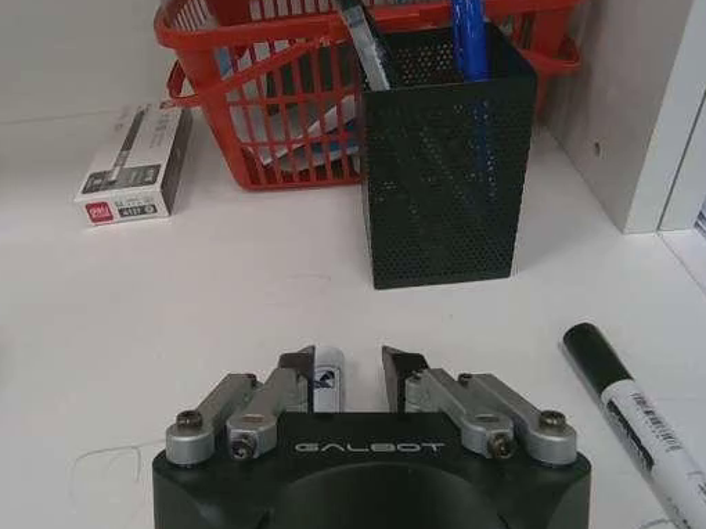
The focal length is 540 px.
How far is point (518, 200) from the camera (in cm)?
25.1
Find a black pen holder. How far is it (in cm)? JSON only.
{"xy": [446, 140], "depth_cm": 23.0}
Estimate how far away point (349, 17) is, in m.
0.255
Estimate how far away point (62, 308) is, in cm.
30.0
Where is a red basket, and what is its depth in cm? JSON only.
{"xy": [255, 32], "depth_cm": 27.9}
